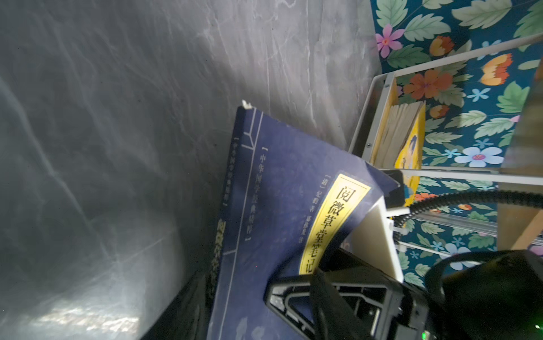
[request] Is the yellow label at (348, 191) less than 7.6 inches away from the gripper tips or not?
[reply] Yes
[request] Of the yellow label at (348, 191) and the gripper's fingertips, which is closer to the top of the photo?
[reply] The yellow label at (348, 191)
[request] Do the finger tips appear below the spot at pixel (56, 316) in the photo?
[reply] No
